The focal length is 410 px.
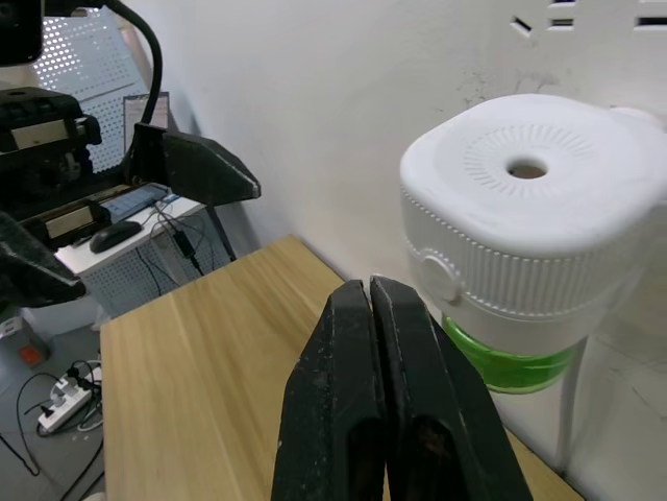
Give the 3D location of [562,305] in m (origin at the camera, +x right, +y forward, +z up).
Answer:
(0.051, 0.091, -0.013)

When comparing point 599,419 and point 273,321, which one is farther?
point 273,321

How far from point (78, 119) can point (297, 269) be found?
38.8cm

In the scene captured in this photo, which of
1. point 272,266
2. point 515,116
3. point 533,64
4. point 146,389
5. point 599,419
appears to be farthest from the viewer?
point 272,266

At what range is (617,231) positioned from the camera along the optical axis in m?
0.08

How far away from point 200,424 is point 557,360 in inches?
13.31

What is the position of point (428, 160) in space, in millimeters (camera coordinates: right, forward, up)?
(25, 106, 23)

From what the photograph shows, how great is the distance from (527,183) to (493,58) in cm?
10.3

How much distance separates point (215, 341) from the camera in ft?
1.52

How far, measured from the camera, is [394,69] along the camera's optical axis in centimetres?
23.3

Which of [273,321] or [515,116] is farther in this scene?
[273,321]

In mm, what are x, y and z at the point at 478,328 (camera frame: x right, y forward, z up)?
(38, 107, -21)

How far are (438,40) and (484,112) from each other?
0.333 feet

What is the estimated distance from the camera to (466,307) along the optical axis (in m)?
0.10

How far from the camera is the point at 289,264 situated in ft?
1.83

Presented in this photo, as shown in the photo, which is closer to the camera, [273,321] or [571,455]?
[571,455]

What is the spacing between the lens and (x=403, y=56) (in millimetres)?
221

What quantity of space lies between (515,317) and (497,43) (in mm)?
123

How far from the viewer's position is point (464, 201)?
94 millimetres

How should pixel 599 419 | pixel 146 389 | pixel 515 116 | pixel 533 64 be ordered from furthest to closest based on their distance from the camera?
pixel 146 389 > pixel 599 419 > pixel 533 64 > pixel 515 116

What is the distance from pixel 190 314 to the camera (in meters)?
0.52

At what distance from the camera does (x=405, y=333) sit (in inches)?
2.83
